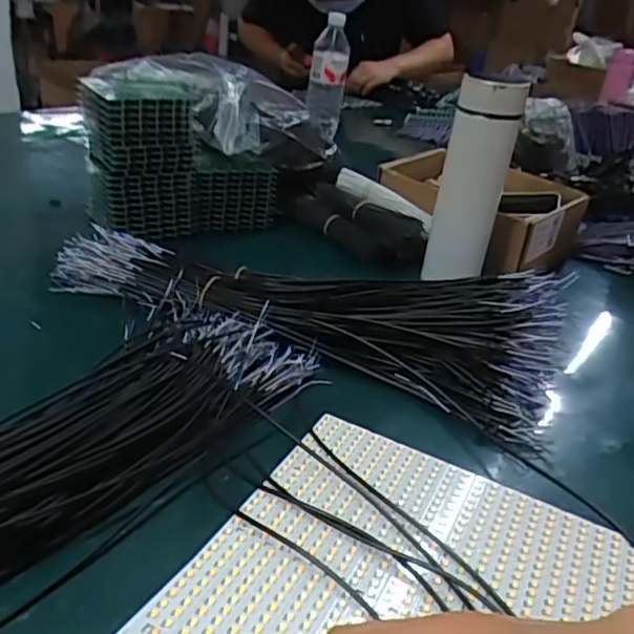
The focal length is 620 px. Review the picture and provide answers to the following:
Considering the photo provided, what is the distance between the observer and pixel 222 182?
762 mm

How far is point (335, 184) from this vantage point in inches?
32.36

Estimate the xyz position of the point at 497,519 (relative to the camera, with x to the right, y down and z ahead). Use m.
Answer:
(0.106, 0.119, 0.362)

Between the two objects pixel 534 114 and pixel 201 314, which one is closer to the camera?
pixel 201 314

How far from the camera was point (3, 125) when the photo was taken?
1.058 meters

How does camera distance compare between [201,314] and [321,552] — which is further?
[201,314]

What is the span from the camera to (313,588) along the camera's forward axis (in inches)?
12.14

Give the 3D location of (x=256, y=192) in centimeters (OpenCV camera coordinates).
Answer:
(-7.7, -15.9, 79.2)

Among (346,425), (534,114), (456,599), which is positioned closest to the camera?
(456,599)

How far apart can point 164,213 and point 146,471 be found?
1.352 ft

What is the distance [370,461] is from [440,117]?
1.367 metres

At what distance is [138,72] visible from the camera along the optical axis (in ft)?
2.417

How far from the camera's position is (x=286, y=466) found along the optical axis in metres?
0.383

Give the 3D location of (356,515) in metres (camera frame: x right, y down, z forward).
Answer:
(0.022, 0.114, 0.353)

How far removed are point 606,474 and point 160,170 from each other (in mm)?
549

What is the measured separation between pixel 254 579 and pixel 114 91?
0.603 meters

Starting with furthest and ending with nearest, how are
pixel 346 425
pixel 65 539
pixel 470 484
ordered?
pixel 346 425, pixel 470 484, pixel 65 539

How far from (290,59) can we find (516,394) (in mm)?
1993

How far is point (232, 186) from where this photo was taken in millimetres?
772

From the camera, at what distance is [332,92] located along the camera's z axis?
1.391 m

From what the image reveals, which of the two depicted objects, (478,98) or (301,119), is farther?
(301,119)

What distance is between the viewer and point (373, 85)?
2114mm

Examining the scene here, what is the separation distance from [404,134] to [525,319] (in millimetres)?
1160
